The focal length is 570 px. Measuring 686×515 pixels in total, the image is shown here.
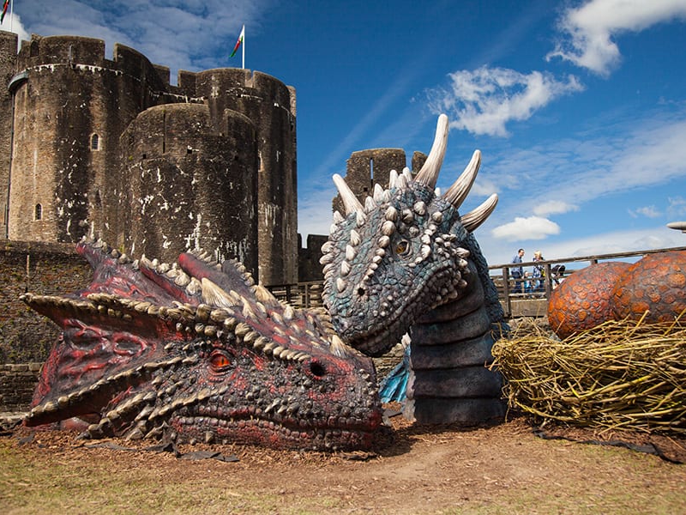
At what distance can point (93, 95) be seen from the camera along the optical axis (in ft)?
65.6

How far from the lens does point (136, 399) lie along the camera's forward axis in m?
3.62

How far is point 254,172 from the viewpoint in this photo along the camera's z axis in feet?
61.5

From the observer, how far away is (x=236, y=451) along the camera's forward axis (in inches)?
131

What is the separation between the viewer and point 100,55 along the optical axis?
66.4 ft

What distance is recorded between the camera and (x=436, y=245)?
149 inches

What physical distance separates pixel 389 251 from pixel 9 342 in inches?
472

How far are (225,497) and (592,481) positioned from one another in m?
1.63

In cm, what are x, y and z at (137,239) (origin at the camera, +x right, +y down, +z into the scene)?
(-618, -53, 1708)

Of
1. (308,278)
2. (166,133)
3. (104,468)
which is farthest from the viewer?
(308,278)

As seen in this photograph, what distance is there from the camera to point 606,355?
311cm

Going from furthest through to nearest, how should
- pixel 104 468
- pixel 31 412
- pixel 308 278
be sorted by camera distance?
1. pixel 308 278
2. pixel 31 412
3. pixel 104 468

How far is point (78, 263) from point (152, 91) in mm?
10624

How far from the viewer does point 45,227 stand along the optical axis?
1942 cm

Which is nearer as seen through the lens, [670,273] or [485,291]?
[670,273]

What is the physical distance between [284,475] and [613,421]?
6.09 feet

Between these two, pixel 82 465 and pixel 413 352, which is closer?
pixel 82 465

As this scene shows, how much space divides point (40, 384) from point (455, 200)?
3384 millimetres

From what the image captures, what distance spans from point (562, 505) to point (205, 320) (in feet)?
7.59

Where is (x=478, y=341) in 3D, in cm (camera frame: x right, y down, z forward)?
(99, 61, 415)

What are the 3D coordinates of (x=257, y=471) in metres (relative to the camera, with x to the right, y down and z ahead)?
(-0.44, 1.11, 2.94)

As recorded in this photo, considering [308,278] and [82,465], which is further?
[308,278]

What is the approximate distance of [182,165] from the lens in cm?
1677
